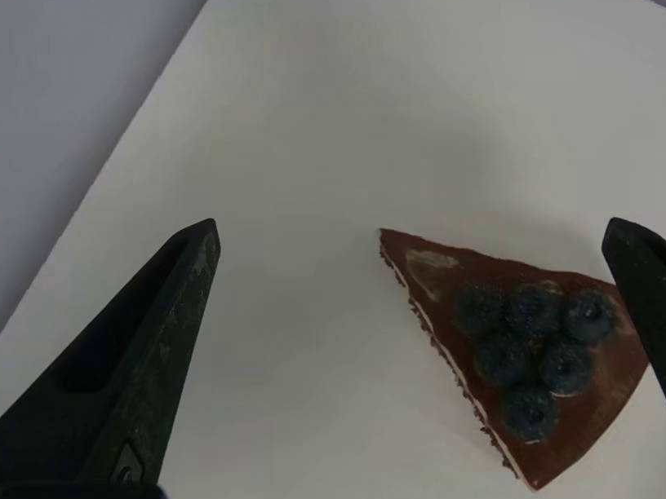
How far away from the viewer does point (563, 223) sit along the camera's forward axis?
0.205 m

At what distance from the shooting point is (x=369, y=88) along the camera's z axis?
0.735 ft

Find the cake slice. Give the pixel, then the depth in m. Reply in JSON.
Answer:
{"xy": [523, 342], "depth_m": 0.147}

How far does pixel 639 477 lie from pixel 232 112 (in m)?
0.218

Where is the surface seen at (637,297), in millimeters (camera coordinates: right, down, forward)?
(65, 10, 108)

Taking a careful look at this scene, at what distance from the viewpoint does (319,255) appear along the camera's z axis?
0.714 feet

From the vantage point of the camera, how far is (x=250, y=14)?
0.237 m

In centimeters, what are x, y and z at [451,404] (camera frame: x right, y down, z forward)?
(4.6, 6.0, 20.2)

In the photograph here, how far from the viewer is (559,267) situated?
0.203 meters

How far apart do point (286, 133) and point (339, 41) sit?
0.047 m

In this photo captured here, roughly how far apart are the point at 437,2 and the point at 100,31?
140mm

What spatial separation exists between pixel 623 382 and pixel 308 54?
0.581 ft

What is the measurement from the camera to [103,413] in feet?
0.238

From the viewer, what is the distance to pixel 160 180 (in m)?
0.232

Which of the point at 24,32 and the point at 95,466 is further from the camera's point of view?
the point at 24,32

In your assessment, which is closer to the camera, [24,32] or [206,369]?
[24,32]

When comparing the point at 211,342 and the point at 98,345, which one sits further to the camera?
the point at 211,342

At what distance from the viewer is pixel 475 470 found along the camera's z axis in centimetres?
19.7
